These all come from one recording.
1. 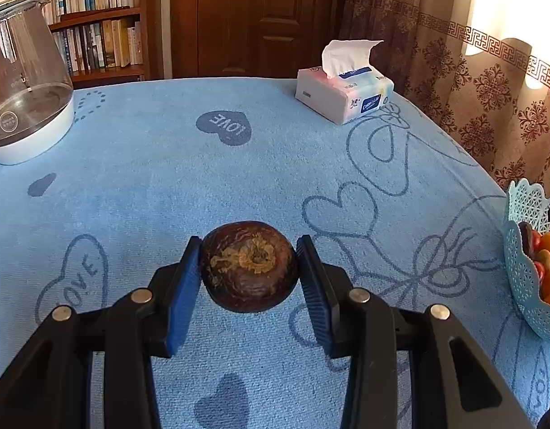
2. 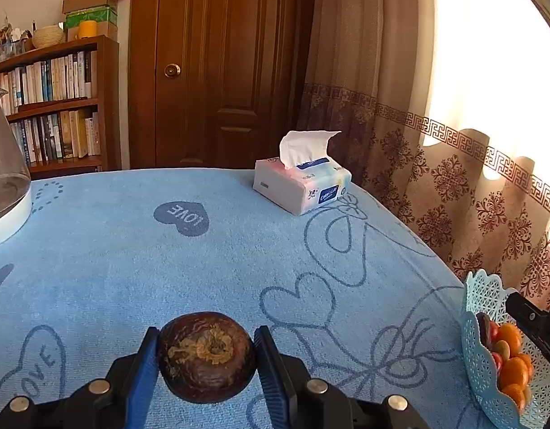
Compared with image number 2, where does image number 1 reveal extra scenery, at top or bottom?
Bottom
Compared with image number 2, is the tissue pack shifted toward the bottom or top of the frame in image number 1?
Top
